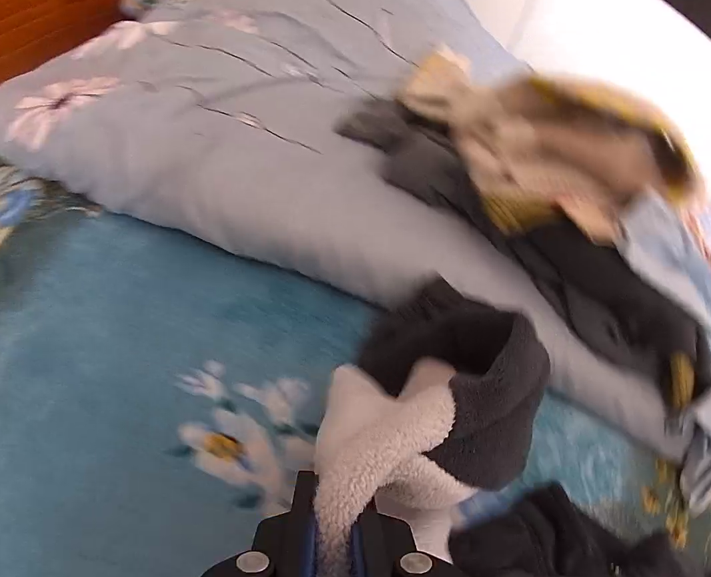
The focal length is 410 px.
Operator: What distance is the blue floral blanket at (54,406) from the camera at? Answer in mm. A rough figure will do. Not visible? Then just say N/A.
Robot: 219
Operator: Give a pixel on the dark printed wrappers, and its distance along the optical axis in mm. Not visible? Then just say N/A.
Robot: N/A
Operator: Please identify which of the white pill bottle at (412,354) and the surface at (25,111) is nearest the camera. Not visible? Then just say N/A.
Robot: N/A
